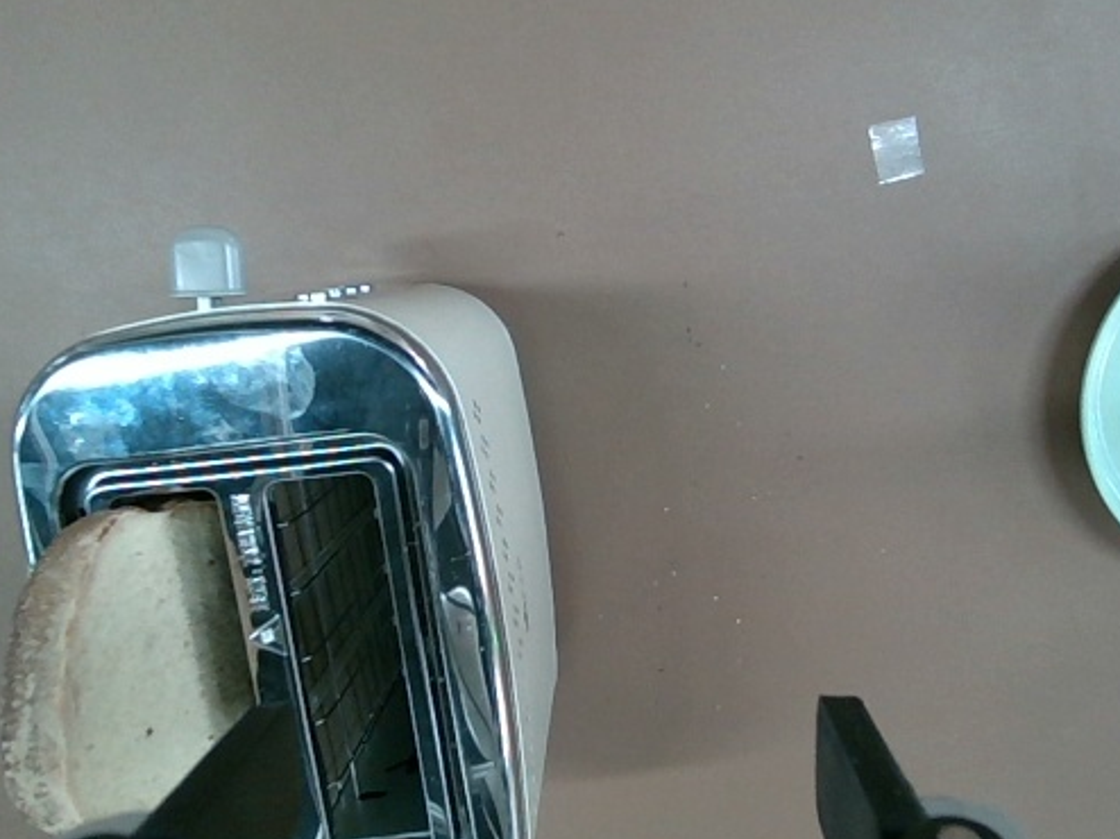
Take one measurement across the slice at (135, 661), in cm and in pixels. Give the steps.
Real size ≈ 7.3 cm
Endpoints: (6, 685), (241, 643)
Size in pixels = √((241 - 6)² + (685 - 643)²) = 239 px
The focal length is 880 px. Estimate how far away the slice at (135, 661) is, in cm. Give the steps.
Distance from the camera = focal length × real size / size in pixels = 880 × 7.3 / 239 = 26.9 cm
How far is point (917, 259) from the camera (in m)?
0.456
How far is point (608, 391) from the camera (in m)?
0.465
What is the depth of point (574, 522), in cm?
47.7
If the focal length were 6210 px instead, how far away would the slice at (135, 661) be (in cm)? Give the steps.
Distance from the camera = focal length × real size / size in pixels = 6210 × 7.3 / 239 = 189.7 cm
